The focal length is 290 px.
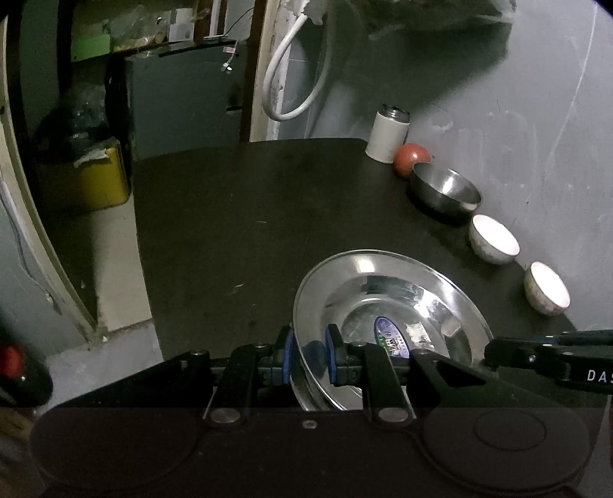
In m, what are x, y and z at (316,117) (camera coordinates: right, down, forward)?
(0.015, -0.405, 0.734)

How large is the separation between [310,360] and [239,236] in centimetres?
19.1

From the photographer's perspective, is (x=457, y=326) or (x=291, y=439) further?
(x=457, y=326)

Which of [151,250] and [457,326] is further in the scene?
[151,250]

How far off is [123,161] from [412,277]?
162.9 centimetres

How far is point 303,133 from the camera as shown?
79.4 cm

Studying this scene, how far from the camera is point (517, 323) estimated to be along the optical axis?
0.931ft

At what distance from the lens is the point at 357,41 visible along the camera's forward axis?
51.2 cm

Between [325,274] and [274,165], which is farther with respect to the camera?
[274,165]

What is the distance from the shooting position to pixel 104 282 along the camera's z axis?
1.033m

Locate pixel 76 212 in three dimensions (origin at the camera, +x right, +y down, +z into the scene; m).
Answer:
(-1.339, -0.284, 1.218)

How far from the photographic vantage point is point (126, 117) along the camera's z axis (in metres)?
1.107

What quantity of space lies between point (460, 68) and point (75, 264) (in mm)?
1592

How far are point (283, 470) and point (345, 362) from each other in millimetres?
60

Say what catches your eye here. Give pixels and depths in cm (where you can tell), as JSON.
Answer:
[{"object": "steel bowl", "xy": [446, 189]}, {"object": "steel plate", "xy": [387, 302], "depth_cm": 21.1}, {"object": "white flask", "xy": [387, 134], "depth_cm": 48.5}]

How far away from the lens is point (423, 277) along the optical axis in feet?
0.708

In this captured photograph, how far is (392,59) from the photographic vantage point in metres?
0.462

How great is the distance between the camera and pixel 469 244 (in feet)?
1.243
